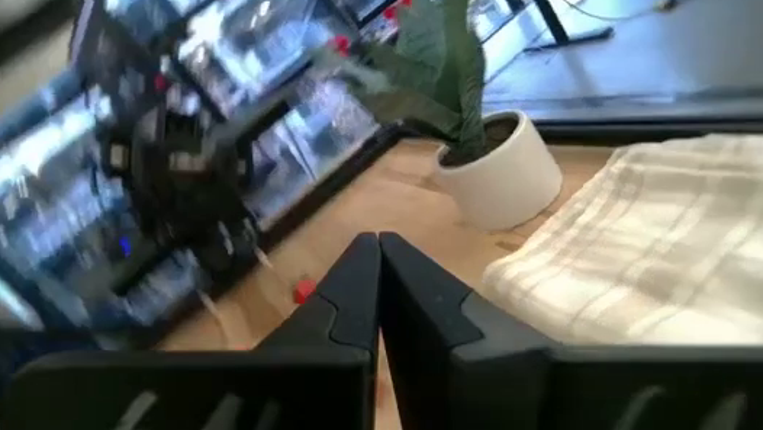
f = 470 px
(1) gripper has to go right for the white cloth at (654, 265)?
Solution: yes
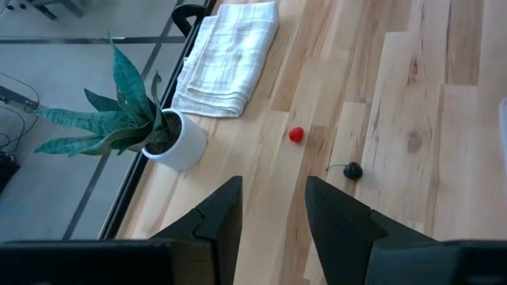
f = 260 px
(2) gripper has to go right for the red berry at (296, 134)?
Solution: yes
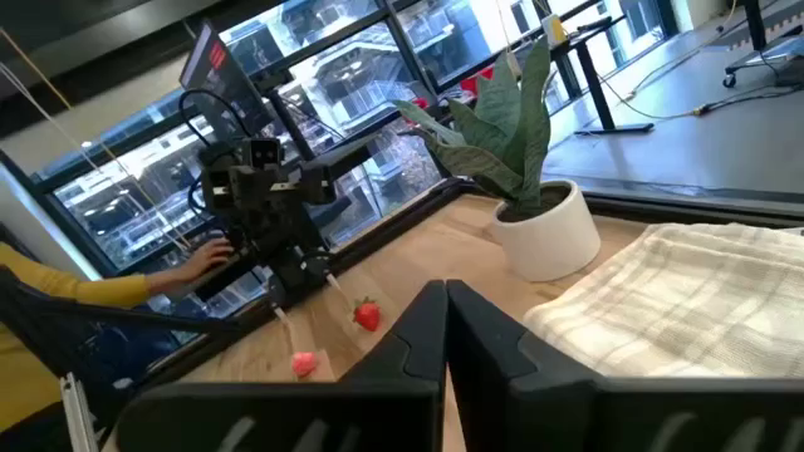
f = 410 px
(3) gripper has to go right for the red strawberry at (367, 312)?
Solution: no
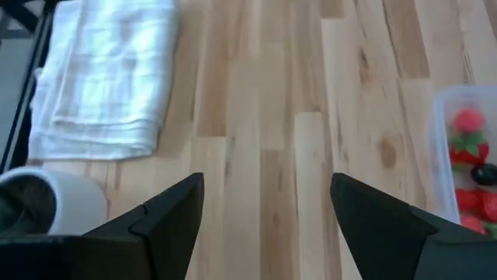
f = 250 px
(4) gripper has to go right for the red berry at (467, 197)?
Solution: yes
